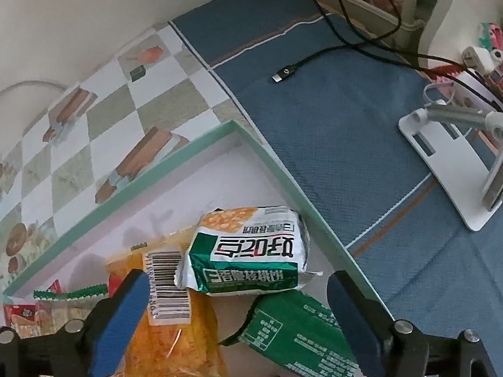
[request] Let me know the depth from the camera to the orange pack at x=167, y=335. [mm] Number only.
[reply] 118
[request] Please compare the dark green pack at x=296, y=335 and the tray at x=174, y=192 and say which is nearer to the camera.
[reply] dark green pack
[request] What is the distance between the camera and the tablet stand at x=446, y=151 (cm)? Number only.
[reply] 16.6
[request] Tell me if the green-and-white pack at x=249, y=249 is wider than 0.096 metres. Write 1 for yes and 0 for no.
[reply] 0
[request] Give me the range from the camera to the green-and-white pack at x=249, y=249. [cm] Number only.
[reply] 13.3
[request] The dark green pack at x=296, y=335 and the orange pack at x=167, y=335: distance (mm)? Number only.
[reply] 67
